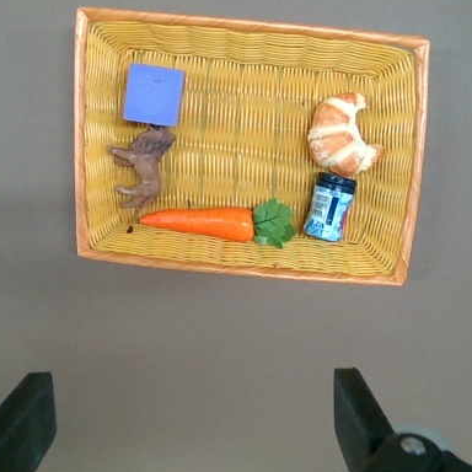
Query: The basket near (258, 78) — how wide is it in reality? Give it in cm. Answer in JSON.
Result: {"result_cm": 39.3}
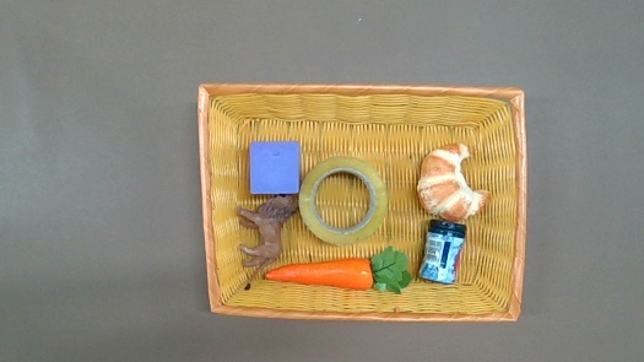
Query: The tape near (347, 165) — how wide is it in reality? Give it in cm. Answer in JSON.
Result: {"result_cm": 11.4}
